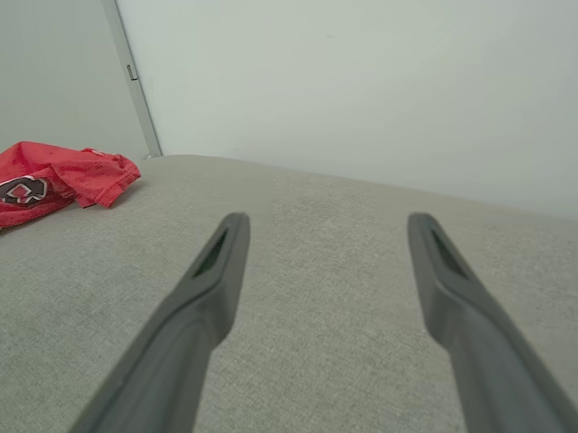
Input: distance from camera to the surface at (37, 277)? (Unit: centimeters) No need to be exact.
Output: Close to 39 cm.
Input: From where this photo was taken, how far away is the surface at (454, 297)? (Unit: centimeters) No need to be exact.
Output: It's 8 cm away.
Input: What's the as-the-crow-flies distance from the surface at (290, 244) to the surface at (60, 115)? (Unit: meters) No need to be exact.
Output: Roughly 0.74 m.
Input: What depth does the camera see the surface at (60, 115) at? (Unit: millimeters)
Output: The surface at (60, 115) sits about 873 mm away.
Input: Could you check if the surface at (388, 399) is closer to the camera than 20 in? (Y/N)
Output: Y.
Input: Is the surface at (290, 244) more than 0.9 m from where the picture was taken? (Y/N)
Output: N.
